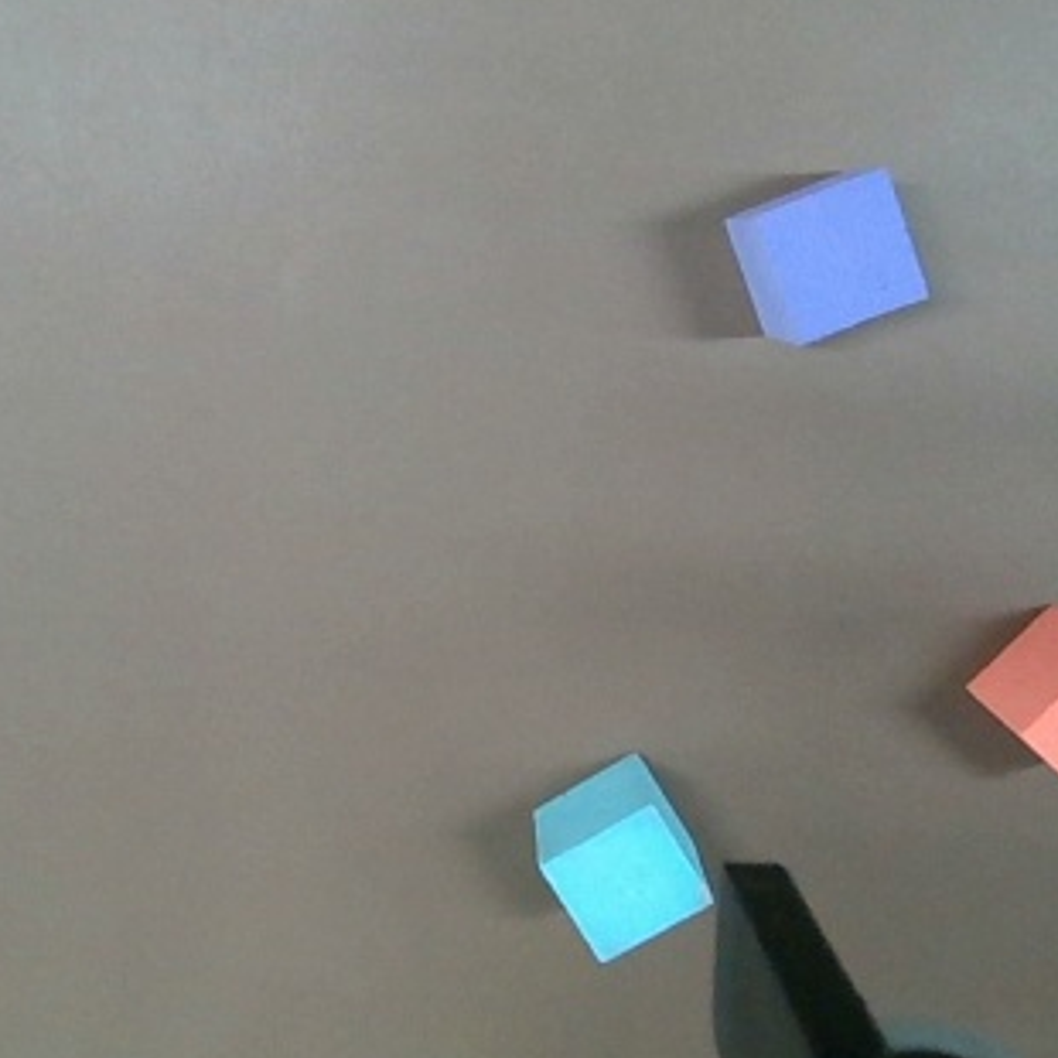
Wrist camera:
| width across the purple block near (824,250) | 3 inches |
